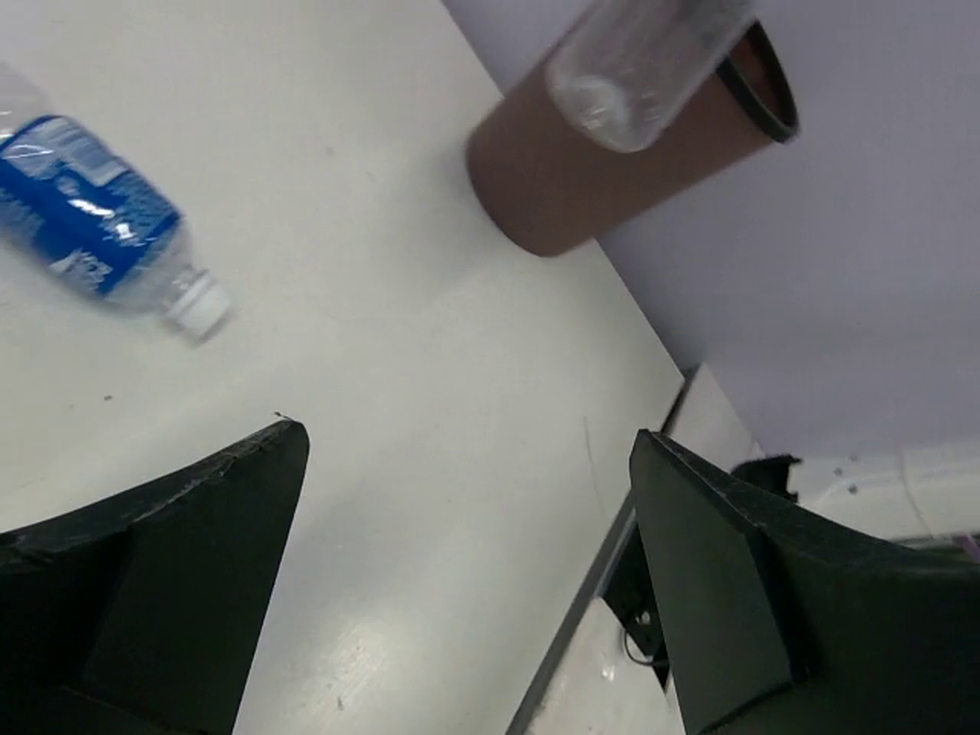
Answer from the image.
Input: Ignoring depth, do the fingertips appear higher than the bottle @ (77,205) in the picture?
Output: no
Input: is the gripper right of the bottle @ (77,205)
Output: yes
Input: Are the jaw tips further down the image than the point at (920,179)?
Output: yes
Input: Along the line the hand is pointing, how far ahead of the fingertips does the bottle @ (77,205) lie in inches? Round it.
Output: 6 inches
